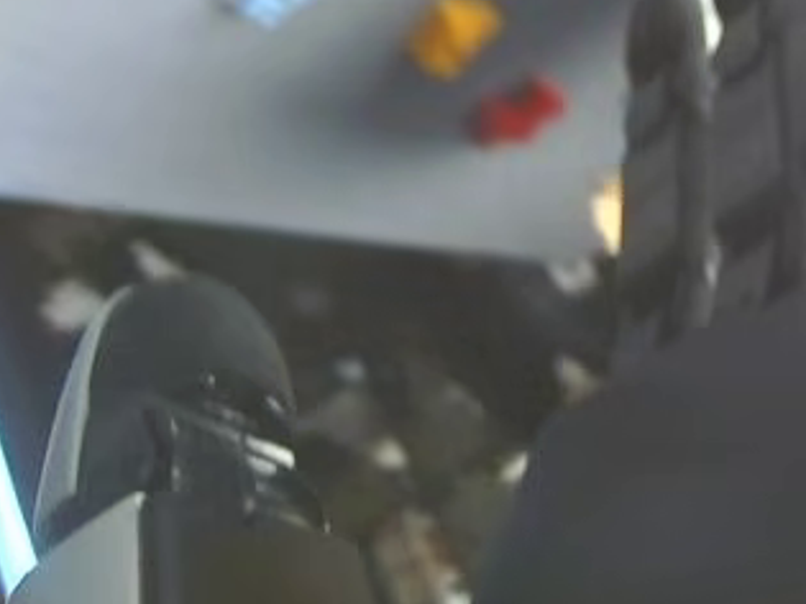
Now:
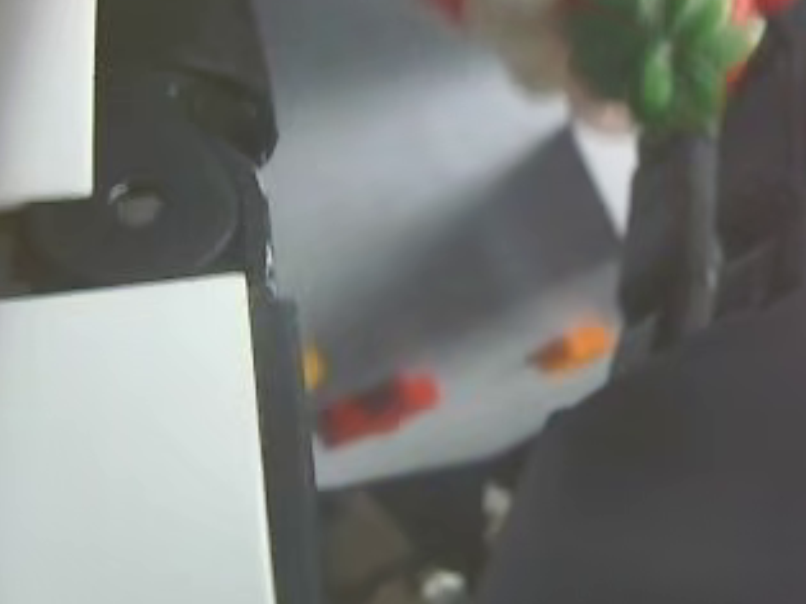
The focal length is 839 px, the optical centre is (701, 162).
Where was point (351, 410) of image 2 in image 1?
[501, 105]
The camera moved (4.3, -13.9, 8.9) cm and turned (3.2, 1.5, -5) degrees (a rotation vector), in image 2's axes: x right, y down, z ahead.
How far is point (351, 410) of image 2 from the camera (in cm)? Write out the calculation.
In image 1: (501, 105)
Lens distortion: small
Corrected for the turn = (501, 105) rotated by (-3.2, -1.5, 5) degrees = (482, 133)
Parallax in y = 133 - 410 = -277 px
Pixels from centre = 133 - 162 = -29 px
Depth = (focal length * move down - pixels from centre * move ahead) / parallax = (839 * (-13.9) - (-29) * 8.9) / (-277) = (-11662.1 - (-258.1)) / (-277) = -11404 / (-277) = 41.2 cm
